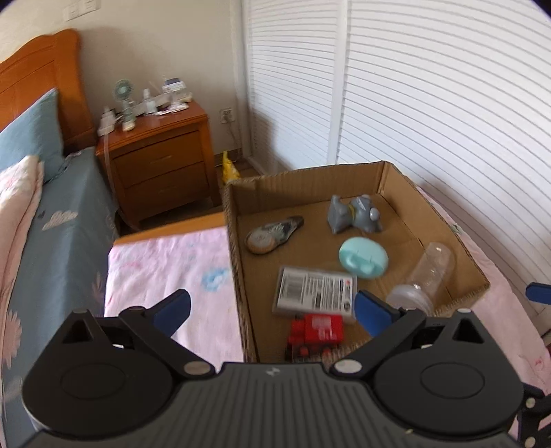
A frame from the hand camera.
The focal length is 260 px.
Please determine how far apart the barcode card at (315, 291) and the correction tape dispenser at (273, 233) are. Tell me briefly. Just about 10.0 centimeters.
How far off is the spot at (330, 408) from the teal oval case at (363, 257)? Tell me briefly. 24.9 centimeters
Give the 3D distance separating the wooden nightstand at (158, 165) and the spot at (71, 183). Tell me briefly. I get 38.5 centimeters.
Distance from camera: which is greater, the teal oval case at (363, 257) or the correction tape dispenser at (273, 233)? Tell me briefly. The correction tape dispenser, by depth.
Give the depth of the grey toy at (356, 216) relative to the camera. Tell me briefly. I'd estimate 32.2 centimeters.
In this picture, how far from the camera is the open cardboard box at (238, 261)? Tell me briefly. I'd estimate 25.2 centimeters.
